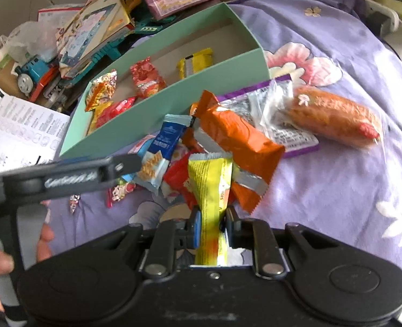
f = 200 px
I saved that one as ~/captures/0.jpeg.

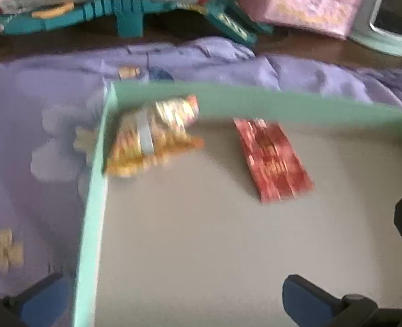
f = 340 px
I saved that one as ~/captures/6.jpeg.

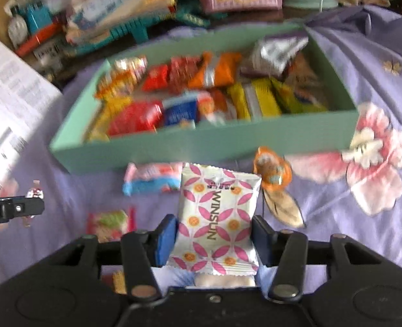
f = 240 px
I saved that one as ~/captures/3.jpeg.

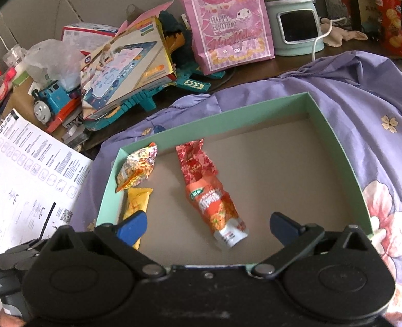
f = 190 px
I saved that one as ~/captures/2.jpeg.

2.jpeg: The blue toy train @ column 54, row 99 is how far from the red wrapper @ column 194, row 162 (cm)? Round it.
Around 60 cm.
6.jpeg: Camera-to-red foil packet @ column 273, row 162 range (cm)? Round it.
Looks like 32 cm.
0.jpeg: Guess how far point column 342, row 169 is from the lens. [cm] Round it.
Roughly 15 cm from the viewpoint.
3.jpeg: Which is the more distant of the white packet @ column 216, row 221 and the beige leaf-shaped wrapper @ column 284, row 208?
The farther one is the beige leaf-shaped wrapper.
